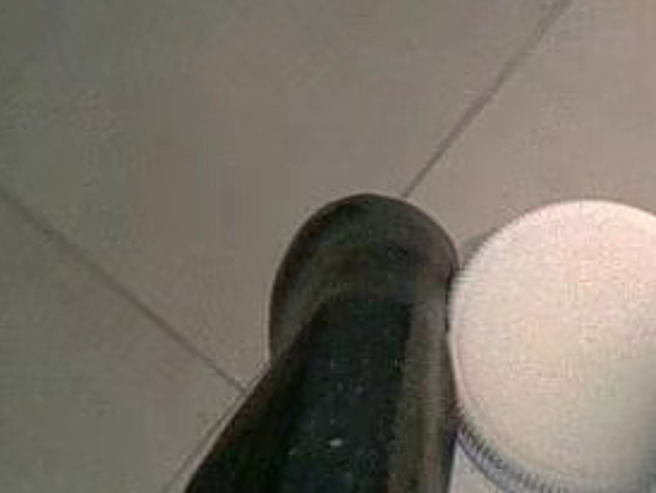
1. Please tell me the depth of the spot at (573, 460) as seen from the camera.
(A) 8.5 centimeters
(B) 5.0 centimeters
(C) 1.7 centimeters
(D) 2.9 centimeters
A
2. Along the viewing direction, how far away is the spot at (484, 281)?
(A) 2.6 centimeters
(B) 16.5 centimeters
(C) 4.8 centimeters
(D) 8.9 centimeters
D
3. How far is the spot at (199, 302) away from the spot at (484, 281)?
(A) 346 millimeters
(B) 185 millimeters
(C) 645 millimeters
C
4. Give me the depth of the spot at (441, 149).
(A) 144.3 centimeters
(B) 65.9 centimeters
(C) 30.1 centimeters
B
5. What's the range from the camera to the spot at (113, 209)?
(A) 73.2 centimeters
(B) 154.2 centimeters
A
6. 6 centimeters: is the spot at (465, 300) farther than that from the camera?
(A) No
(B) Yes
B
